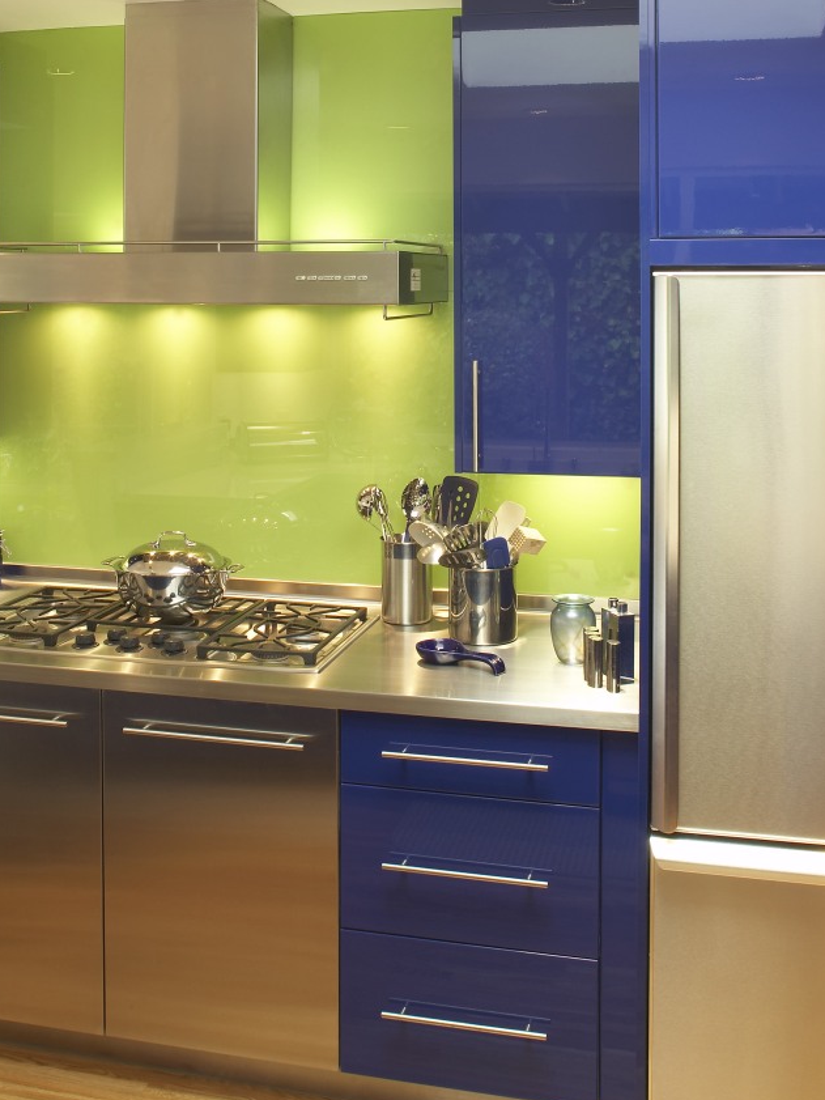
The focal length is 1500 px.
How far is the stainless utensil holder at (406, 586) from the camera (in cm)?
340.2
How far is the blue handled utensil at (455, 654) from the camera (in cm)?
308.8
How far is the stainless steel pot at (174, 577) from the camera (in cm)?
337.3
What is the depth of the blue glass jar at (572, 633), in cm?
310.0
